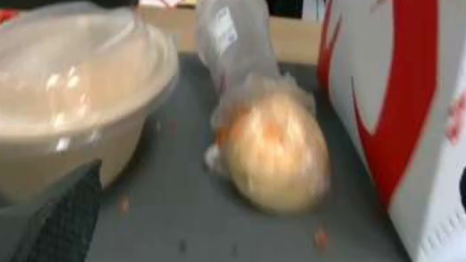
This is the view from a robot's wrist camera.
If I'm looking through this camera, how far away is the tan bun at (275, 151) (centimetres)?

30.4 centimetres

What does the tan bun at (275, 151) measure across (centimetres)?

7.0 centimetres

